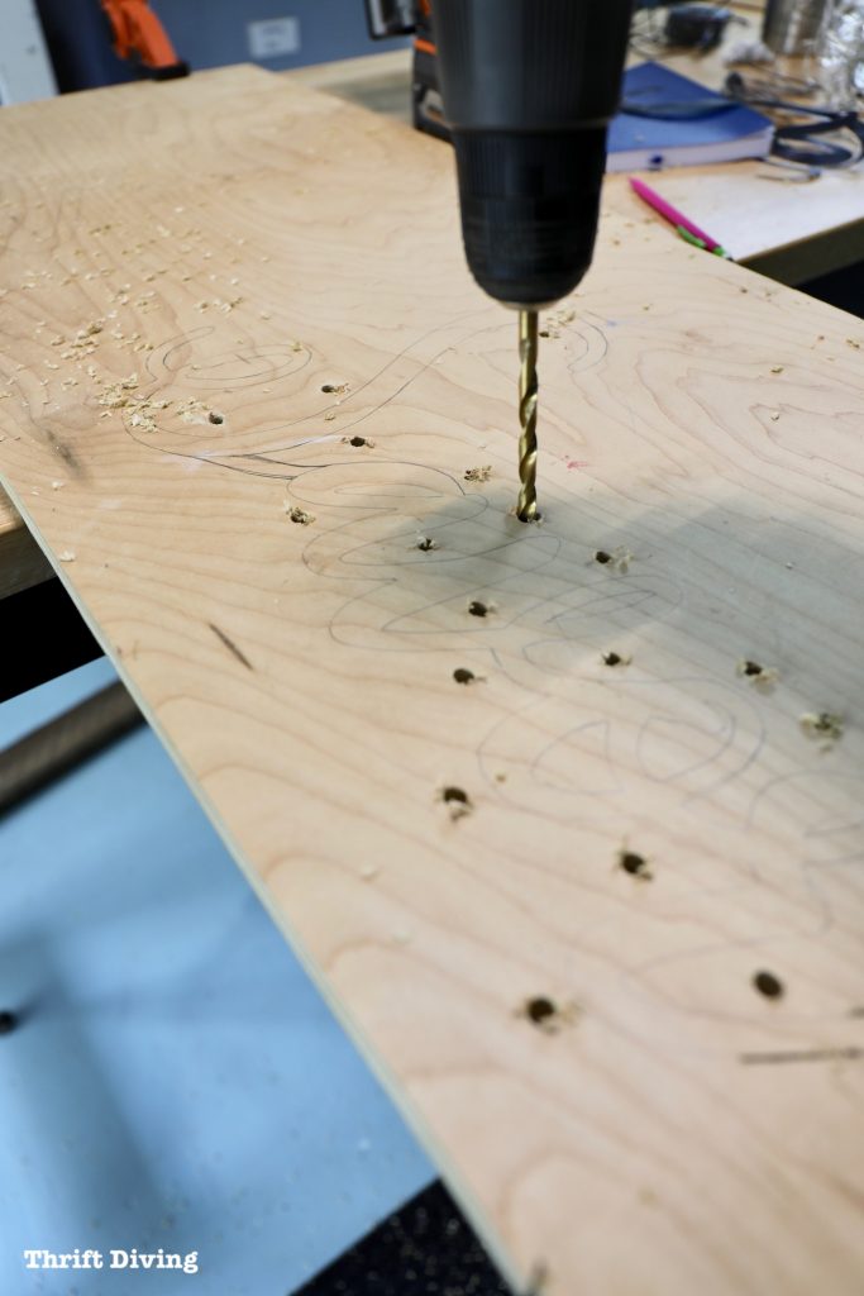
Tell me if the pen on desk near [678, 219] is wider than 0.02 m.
No

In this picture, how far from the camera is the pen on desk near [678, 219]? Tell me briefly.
0.725 m from the camera.

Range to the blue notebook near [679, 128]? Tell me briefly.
Maybe 0.819 m.

